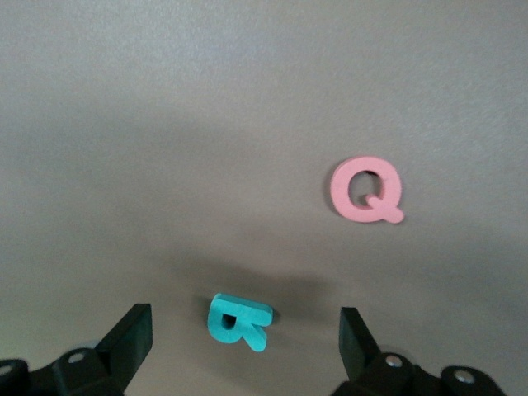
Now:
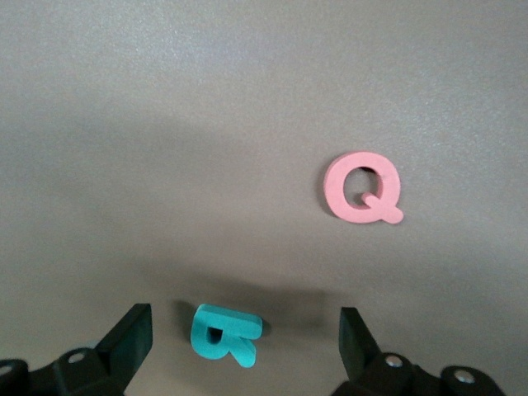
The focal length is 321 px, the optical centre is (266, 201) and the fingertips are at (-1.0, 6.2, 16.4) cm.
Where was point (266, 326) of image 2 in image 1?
[276, 314]
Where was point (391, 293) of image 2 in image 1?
[393, 287]
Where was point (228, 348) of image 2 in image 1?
[241, 333]
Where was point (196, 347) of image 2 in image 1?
[212, 332]
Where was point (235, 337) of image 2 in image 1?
[247, 324]
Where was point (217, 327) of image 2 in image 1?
[231, 314]
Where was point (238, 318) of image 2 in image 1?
[250, 307]
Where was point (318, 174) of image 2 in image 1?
[325, 176]
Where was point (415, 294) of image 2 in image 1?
[415, 289]
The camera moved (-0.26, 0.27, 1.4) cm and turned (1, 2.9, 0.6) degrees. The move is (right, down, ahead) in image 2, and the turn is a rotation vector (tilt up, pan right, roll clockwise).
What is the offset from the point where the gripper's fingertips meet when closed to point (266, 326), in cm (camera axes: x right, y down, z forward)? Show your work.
Same point in image 1: (276, 314)
Lens distortion: small
With the camera's turn undone = (276, 314) rotated by (-1, -2.9, -0.6) degrees = (261, 320)
Disparity in y = 320 − 326 = -6 px, too small to triangulate
Depth by eye ≈ 16.2 cm
Right of the camera = (x − centre x) × depth / focal length = (266 − 266) × 16.2 / 321 = 0.0 cm
Down from the camera = (y − centre y) × depth / focal length = (326 − 201) × 16.2 / 321 = 6.3 cm
Offset = (right, down, depth) − fingertips = (0.0, 6.3, 16.2) − (-1.0, 6.2, 16.4) = (1.0, 0.1, -0.2) cm
Between the fingers? yes
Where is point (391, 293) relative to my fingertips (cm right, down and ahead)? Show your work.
Same point in image 1: (393, 287)
Lens distortion: small
With the camera's turn undone = (393, 287) rotated by (-1, -2.9, -0.6) degrees = (376, 290)
Disparity in x = 376 − 391 = -15 px
Pixels from centre = 376 − 266 = 110 px
Depth = (focal length × move right − pixels from centre × move ahead) / disparity = (321 × (-0.26) − 110 × 1.4) / (-15) = (-83.46 − 154) / (-15) = -237.46 / (-15) = 15.8 cm
Right of the camera = (x − centre x) × depth / focal length = (391 − 266) × 15.8 / 321 = 6.2 cm
Down from the camera = (y − centre y) × depth / focal length = (293 − 201) × 15.8 / 321 = 4.5 cm
Offset = (right, down, depth) − fingertips = (6.2, 4.5, 15.8) − (-1.0, 6.2, 16.4) = (7.2, -1.7, -0.6) cm
Between the fingers? no
